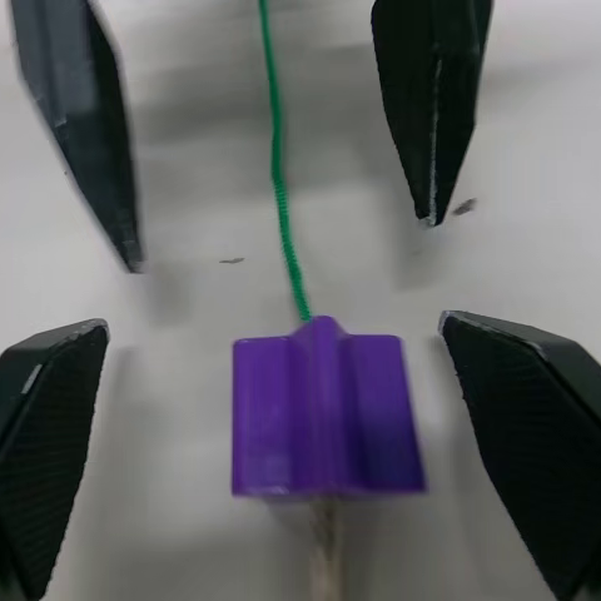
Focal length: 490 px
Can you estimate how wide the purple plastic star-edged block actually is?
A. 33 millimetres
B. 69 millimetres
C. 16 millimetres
A. 33 millimetres
